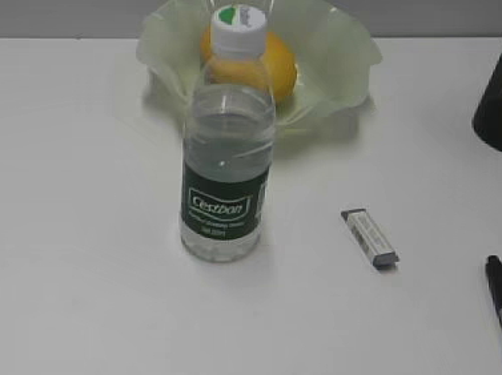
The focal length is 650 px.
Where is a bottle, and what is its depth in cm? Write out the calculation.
Position in the image: (229, 128)
Opposite edges: (184, 130), (273, 136)
Span in the image = √((273 − 184)² + (136 − 130)²) = 89 px
Real span ≈ 5.6 cm
Depth = focal length × real span ÷ span in the image = 650 × 5.6 ÷ 89 = 40.9 cm
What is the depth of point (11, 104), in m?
0.602
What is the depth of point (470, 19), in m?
0.679
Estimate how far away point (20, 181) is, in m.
0.532
